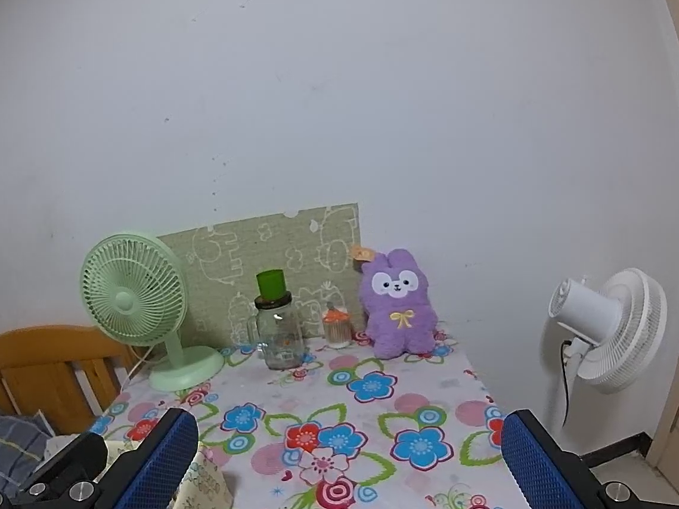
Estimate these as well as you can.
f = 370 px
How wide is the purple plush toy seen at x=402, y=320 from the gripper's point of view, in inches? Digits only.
4.9
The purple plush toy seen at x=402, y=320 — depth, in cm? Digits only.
67.8
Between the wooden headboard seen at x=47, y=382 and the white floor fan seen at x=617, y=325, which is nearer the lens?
white floor fan
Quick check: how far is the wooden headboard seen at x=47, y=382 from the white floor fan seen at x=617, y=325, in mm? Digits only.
1507
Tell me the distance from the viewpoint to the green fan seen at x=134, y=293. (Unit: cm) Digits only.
54.9
